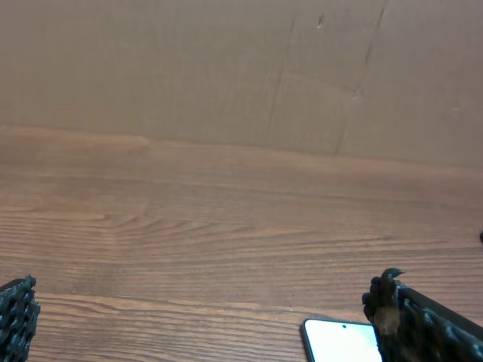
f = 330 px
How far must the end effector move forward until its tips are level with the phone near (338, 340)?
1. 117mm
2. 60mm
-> 1. 117mm
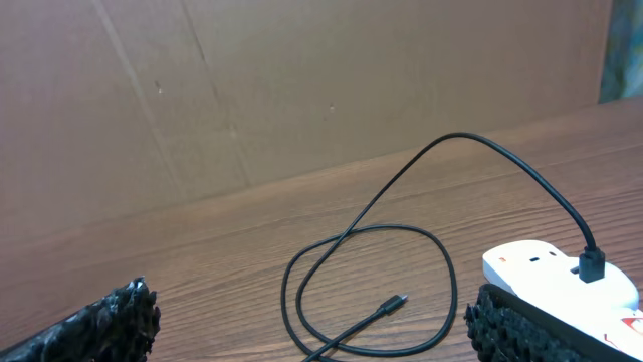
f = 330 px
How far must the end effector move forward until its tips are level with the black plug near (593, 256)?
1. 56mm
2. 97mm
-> 2. 97mm
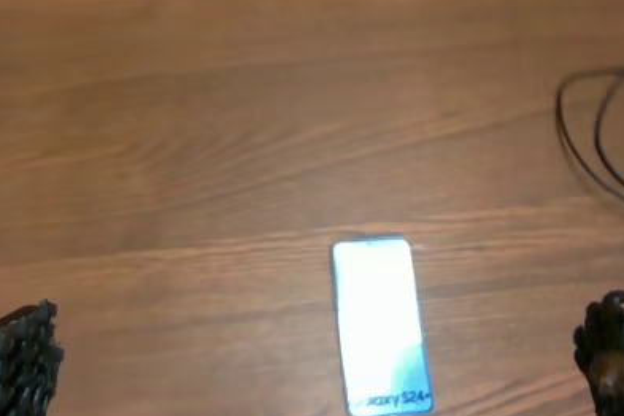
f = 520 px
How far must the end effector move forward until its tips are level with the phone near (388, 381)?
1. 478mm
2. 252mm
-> 2. 252mm
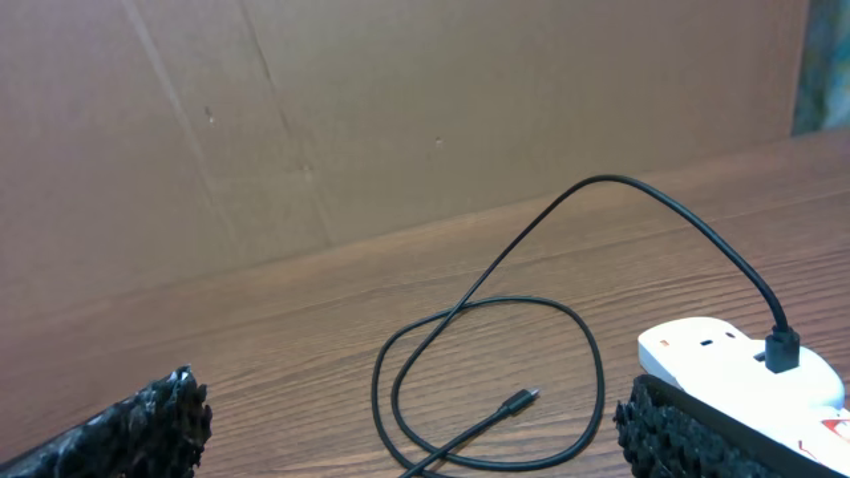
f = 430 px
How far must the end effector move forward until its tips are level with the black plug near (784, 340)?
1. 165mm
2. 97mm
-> 2. 97mm
